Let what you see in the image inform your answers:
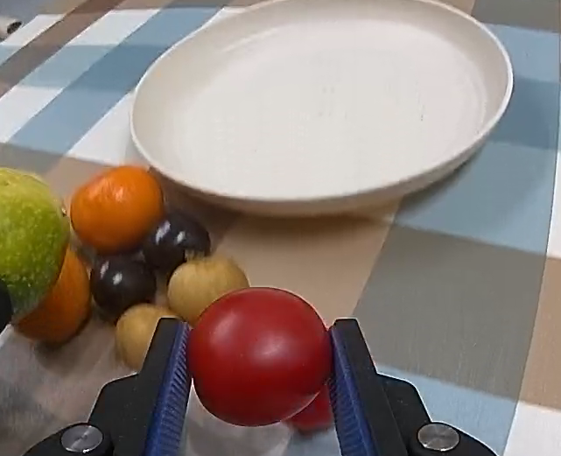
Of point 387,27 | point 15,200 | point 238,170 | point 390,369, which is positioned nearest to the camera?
point 15,200

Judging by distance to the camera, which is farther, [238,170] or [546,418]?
[238,170]

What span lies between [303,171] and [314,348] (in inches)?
5.66

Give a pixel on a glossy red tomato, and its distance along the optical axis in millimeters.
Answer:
[260,354], 107 millimeters

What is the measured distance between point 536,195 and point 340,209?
0.088 m

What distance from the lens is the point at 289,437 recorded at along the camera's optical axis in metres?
0.163

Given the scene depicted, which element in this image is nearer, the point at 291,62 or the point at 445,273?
the point at 445,273

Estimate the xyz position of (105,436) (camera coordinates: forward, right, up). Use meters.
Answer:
(0.079, -0.028, -0.034)

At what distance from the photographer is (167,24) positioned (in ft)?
1.337

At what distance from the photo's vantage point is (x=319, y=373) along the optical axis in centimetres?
11.1

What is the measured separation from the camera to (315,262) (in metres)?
0.212

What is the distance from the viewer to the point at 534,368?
0.162 m

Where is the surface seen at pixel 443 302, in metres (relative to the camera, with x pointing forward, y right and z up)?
(0.188, 0.059, -0.027)

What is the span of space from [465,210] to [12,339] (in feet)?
0.655

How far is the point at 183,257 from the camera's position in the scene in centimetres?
20.4

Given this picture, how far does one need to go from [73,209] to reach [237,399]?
14.2 centimetres

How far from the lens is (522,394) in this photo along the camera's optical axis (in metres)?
0.157

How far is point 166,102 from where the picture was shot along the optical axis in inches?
11.31
